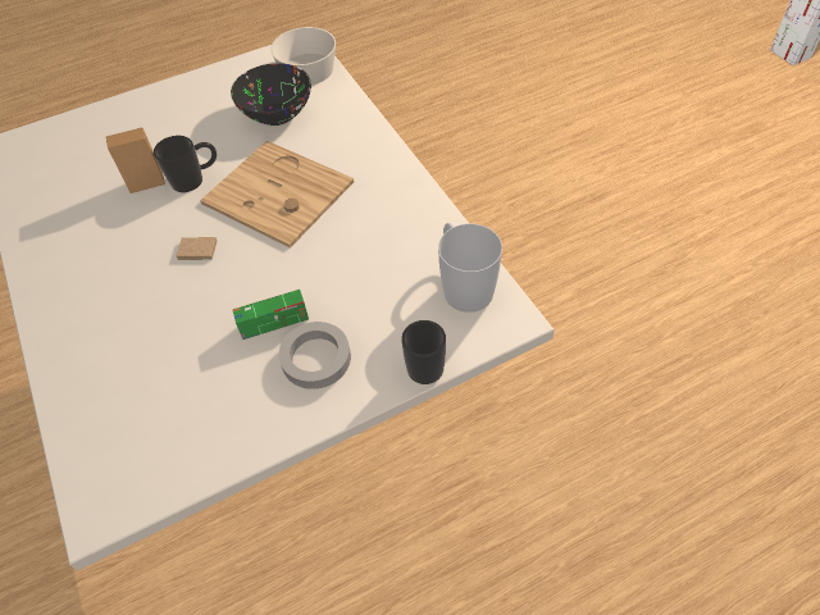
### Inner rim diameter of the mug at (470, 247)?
Approximately 9.6 cm.

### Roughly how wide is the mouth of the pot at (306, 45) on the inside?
Approximately 13.5 cm.

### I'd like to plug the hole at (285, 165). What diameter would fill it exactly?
Approximately 5.4 cm.

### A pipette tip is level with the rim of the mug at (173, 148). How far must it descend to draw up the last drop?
Approximately 7.6 cm.

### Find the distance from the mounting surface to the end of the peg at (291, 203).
Approximately 1.0 cm.

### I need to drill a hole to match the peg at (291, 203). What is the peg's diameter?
Approximately 2.8 cm.

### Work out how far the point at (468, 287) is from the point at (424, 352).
Approximately 12.3 cm.

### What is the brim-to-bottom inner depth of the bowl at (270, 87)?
Approximately 6.6 cm.

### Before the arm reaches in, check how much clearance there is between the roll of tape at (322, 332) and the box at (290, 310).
Approximately 2.3 cm.

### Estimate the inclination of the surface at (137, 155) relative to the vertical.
Approximately 0 deg.

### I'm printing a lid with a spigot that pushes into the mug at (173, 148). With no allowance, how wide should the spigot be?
Approximately 6.6 cm.

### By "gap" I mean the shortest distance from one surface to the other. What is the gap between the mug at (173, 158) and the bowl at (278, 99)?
Approximately 10.4 cm.

